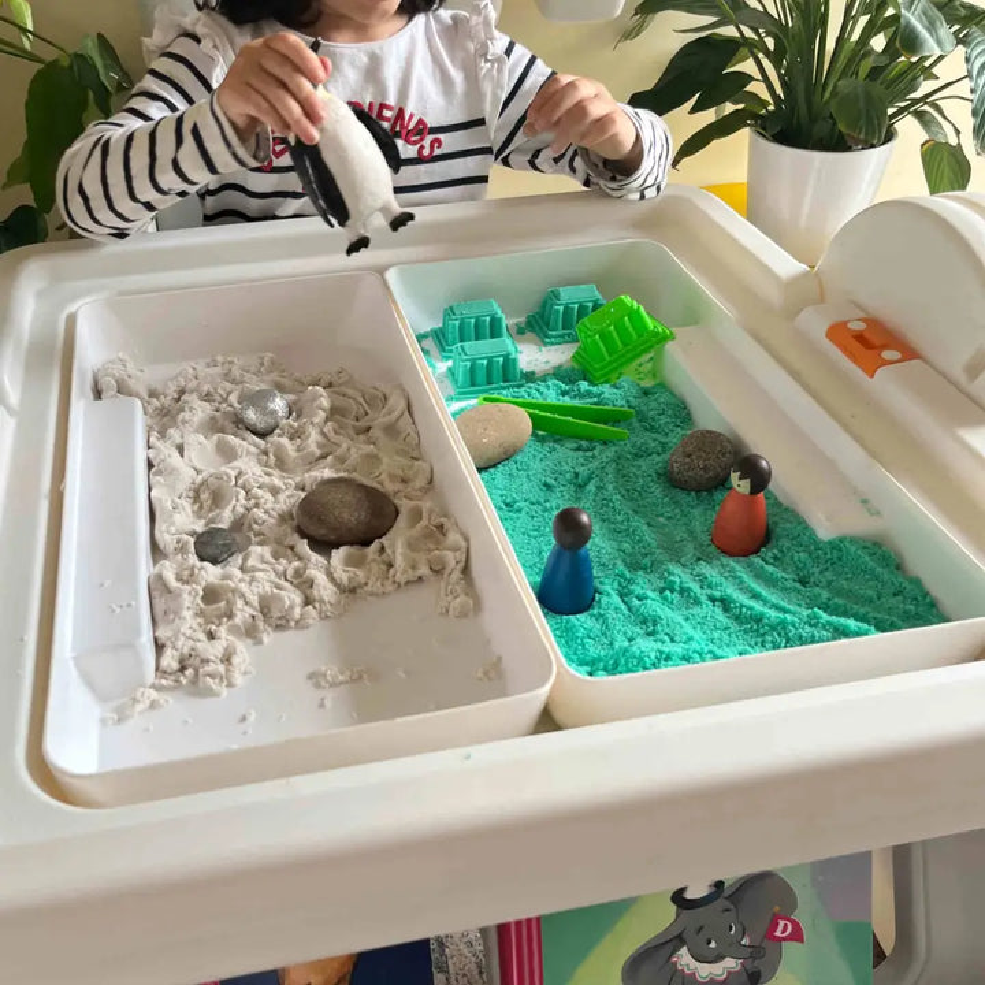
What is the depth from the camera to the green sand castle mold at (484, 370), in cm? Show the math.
Edge pixels: (447, 369), (522, 369)
True size across the view ≈ 5.6 cm
Apparent size = 522 − 447 = 75 px
Focal length ≈ 1090 px
Depth = focal length × true size ÷ apparent size = 1090 × 5.6 ÷ 75 = 81.4 cm
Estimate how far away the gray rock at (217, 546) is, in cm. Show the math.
Edge pixels: (193, 545), (241, 545)
True size across the view ≈ 2.8 cm
Apparent size = 241 − 193 = 48 px
Depth = focal length × true size ÷ apparent size = 1090 × 2.8 ÷ 48 = 63.6 cm
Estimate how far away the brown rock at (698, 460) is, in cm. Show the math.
Edge pixels: (667, 463), (736, 463)
True size across the view ≈ 4.5 cm
Apparent size = 736 − 667 = 69 px
Depth = focal length × true size ÷ apparent size = 1090 × 4.5 ÷ 69 = 71.1 cm
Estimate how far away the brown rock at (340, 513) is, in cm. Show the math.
Edge pixels: (294, 513), (399, 512)
True size across the view ≈ 6.3 cm
Apparent size = √((399 − 294)² + (513 − 512)²) = 105 px
Depth = focal length × true size ÷ apparent size = 1090 × 6.3 ÷ 105 = 65.4 cm
